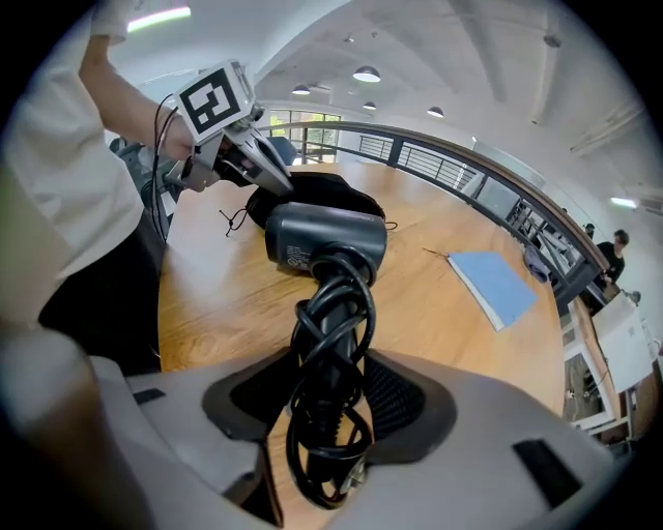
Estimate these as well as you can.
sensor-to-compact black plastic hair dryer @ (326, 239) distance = 12.6cm
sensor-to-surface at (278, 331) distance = 13.7cm
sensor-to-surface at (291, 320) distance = 14.6cm
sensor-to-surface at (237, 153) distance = 14.4cm
